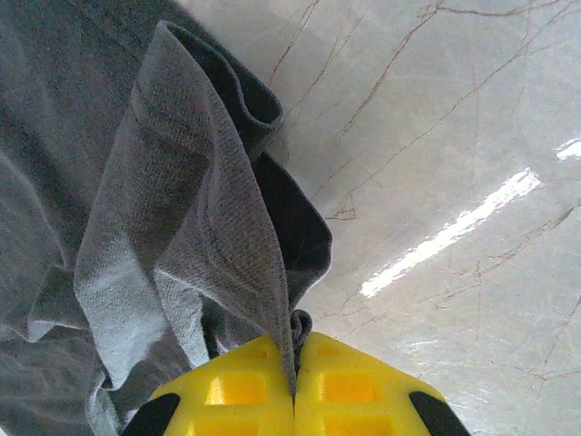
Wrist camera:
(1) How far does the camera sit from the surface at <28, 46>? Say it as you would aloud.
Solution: Twelve centimetres
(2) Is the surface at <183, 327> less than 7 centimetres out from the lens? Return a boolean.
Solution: False
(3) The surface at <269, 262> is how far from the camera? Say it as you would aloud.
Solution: Eight centimetres
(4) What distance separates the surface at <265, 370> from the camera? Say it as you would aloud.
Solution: Seven centimetres
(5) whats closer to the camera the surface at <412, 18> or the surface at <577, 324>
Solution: The surface at <412, 18>
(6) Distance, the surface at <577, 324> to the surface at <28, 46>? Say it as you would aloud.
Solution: Twenty-one centimetres
